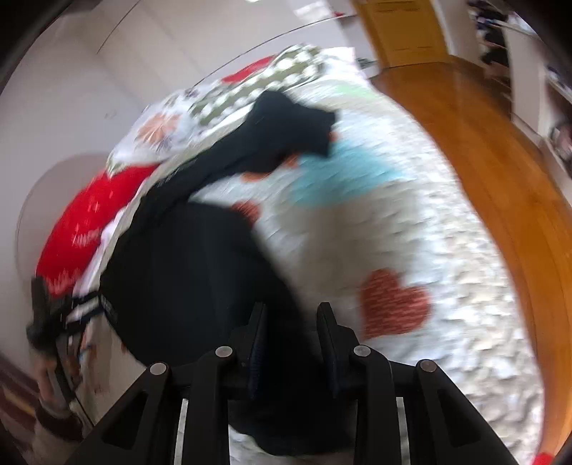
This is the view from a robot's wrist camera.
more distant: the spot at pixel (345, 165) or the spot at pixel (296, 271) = The spot at pixel (345, 165)
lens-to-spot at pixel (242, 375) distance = 7 cm
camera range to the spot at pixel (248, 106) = 47 cm
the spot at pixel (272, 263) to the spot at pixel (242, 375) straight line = 10 cm
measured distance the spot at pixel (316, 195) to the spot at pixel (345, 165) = 4 cm
